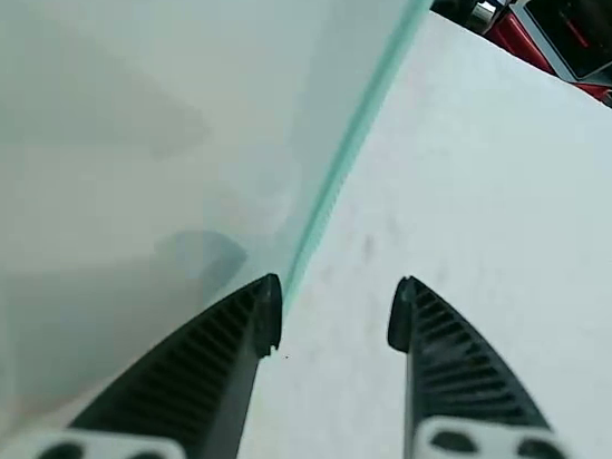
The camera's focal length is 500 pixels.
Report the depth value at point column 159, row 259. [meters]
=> 0.24 meters
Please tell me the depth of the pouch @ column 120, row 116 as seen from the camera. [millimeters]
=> 274 millimeters
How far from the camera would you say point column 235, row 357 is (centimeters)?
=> 11 centimeters
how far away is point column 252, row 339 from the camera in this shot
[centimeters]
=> 12 centimeters
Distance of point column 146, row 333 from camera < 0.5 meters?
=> yes
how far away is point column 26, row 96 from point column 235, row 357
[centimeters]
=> 22 centimeters
